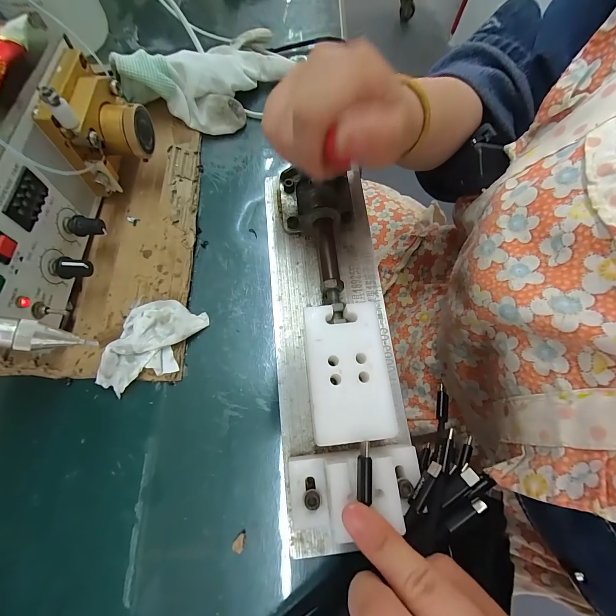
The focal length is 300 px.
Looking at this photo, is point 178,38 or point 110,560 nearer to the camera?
point 110,560

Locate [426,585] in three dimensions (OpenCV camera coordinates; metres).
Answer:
(0.045, 0.106, 0.116)

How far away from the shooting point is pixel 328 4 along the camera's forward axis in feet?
1.130

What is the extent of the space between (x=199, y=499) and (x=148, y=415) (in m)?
0.063

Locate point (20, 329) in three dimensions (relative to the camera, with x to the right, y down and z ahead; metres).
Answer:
(-0.137, 0.010, 0.145)

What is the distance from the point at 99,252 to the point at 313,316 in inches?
7.04

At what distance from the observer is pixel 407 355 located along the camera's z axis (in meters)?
0.348

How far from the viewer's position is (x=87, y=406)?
203mm

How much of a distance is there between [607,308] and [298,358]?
0.160 meters

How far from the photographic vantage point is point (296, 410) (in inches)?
7.70

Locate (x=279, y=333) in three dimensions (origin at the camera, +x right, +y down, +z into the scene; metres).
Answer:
(-0.020, 0.018, 0.212)

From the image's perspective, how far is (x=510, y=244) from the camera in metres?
0.180

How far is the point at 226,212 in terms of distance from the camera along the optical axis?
0.253 m

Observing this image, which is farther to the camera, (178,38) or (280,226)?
(178,38)

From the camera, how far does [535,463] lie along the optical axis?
15.4cm

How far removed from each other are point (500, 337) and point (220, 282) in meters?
0.193

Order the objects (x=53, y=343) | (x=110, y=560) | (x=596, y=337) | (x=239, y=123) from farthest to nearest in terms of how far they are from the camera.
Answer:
(x=239, y=123), (x=110, y=560), (x=53, y=343), (x=596, y=337)

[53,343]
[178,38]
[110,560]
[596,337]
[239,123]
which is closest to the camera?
[596,337]

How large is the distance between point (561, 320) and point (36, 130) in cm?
30.7

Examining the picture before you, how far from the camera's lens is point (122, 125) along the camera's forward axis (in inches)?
8.18

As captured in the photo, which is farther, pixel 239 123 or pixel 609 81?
pixel 239 123

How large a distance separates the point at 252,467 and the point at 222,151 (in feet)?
0.842

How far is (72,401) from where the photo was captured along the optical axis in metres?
0.203
